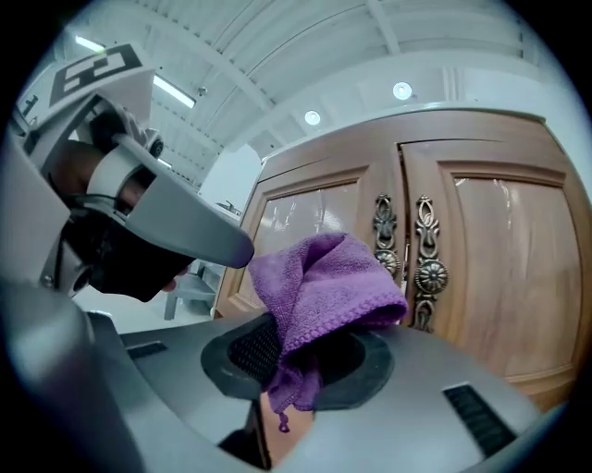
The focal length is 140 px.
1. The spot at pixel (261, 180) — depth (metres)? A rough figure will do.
0.29 metres
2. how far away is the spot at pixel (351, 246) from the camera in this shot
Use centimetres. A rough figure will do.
10 centimetres
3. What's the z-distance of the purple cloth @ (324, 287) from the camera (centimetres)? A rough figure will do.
8 centimetres
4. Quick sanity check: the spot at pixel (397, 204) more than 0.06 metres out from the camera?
yep
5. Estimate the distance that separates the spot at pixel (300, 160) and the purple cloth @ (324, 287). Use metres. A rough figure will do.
0.23 metres
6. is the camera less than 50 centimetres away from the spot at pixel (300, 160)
yep
